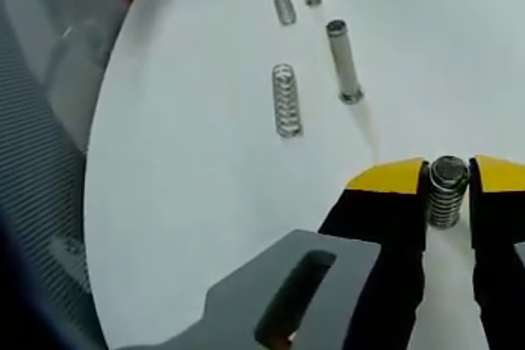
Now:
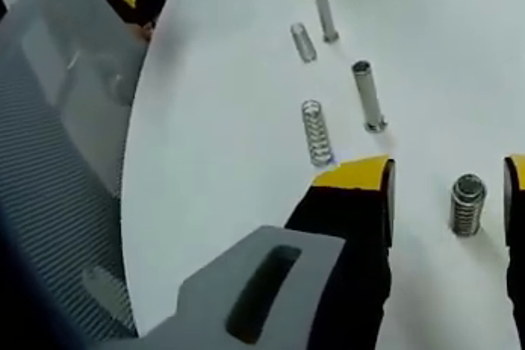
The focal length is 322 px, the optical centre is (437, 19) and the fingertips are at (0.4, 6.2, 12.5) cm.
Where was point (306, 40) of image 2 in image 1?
[287, 2]
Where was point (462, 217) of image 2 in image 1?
[440, 206]
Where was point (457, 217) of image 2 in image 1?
[435, 205]
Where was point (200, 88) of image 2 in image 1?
[175, 50]
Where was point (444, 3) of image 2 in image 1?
out of view
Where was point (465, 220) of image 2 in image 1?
[443, 210]
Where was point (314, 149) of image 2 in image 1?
[281, 118]
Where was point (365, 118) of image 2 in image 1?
[339, 87]
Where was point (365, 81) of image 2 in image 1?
[340, 42]
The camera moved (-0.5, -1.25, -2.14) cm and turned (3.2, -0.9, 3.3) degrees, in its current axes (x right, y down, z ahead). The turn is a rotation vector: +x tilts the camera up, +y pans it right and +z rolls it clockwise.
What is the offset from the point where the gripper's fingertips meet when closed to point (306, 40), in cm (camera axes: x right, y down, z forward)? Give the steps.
Same point in image 1: (287, 2)
Lens distortion: too large to triangulate
Depth by eye ≈ 29.6 cm
Right of the camera ≈ -12.8 cm
Down from the camera ≈ 2.0 cm
Offset = (right, down, depth) - fingertips = (-12.8, 2.0, 29.6) - (0.4, 6.2, 12.5) = (-13.2, -4.2, 17.1) cm
Would closing now pinch that exact spot? no
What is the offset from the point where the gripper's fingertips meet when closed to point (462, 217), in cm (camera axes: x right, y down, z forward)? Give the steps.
Same point in image 1: (440, 206)
Lens distortion: too large to triangulate
Depth by eye ≈ 13.7 cm
Right of the camera ≈ 1.2 cm
Down from the camera ≈ 9.8 cm
Offset = (right, down, depth) - fingertips = (1.2, 9.8, 13.7) - (0.4, 6.2, 12.5) = (0.8, 3.6, 1.2) cm
Would closing now pinch that exact spot? no
